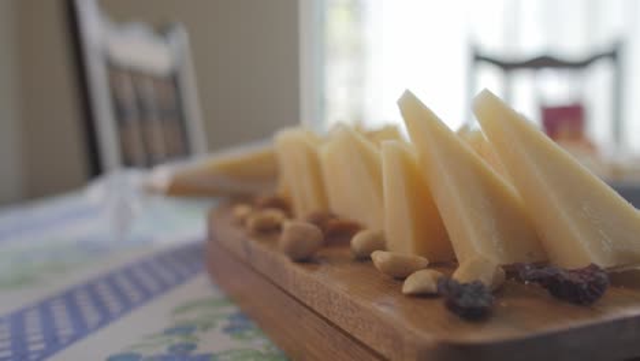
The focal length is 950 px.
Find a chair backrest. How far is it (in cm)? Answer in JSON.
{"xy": [557, 66], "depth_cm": 260.6}
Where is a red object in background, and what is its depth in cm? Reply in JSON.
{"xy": [564, 121], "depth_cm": 245.9}
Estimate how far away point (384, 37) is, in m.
3.392
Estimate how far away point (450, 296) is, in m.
0.926
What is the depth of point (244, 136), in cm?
344.8
